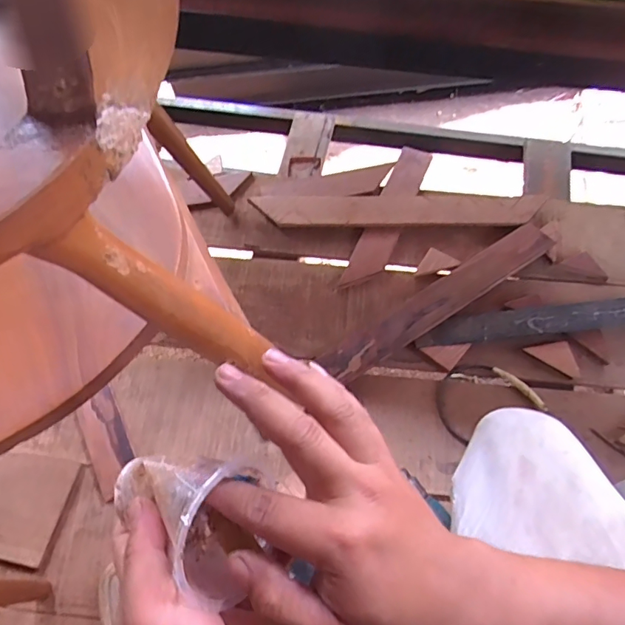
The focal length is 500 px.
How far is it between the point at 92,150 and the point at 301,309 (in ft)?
2.202

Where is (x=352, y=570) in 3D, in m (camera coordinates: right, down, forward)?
(0.018, 0.114, 0.219)

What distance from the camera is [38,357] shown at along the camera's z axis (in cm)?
37.9

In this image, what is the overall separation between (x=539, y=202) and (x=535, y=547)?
69.4cm

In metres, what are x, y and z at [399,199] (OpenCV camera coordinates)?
(0.166, -0.215, 0.946)

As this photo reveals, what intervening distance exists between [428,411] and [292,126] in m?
0.677

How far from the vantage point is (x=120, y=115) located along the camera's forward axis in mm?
228

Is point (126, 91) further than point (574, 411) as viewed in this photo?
No

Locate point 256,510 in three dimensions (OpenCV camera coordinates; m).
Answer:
(-0.027, 0.094, 0.237)

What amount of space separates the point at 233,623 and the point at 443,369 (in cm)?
62.3

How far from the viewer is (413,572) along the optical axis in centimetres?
23.1

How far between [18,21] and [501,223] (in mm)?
836

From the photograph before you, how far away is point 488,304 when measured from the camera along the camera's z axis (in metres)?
0.859

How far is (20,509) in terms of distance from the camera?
75.4 centimetres

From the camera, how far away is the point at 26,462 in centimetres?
77.8

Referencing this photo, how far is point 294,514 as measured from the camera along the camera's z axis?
0.233 meters

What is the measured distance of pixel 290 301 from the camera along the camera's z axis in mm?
889

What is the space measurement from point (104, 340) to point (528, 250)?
0.749 m

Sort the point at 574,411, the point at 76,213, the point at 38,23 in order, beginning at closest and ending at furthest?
the point at 38,23 < the point at 76,213 < the point at 574,411

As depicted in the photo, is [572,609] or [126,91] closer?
[126,91]

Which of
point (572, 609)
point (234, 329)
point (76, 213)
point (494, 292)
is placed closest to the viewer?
point (76, 213)

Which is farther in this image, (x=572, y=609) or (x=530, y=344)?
(x=530, y=344)

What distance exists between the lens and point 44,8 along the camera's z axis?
0.192 metres
